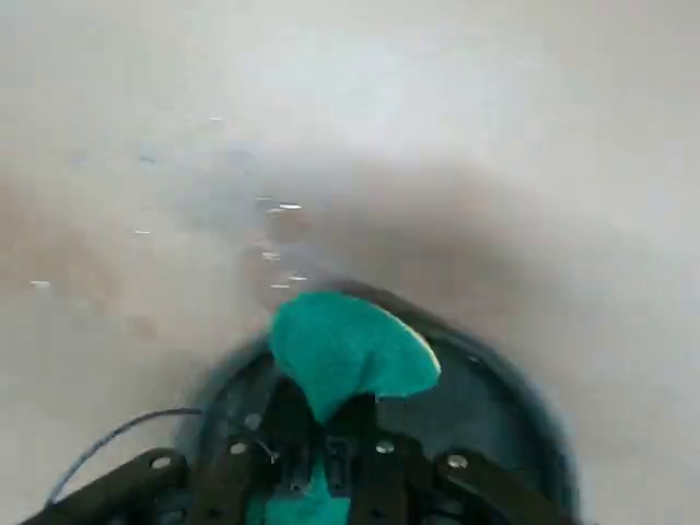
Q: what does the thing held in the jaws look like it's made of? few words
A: soft fabric, maybe microfiber or terry
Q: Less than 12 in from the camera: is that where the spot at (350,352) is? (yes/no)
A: yes
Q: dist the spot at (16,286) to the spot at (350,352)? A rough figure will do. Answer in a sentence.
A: The Euclidean distance from the spot at (16,286) to the spot at (350,352) measures 7 in.
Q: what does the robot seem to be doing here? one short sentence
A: It seems to be moving a held cloth over a dark round container, maybe to wipe or drop it.
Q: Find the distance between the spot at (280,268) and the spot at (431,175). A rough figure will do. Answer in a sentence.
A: The distance from the spot at (280,268) to the spot at (431,175) is 3 in.
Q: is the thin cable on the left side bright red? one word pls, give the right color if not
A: Dark
